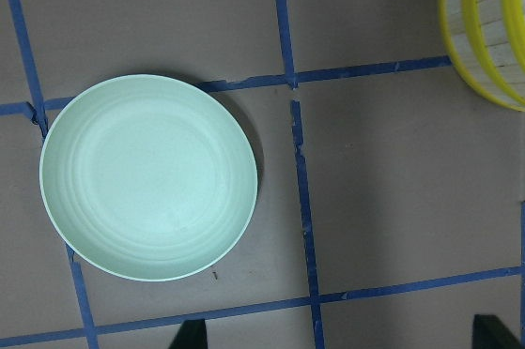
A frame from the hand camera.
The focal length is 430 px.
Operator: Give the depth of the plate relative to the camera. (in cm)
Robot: 44cm
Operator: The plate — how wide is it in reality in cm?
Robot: 21cm
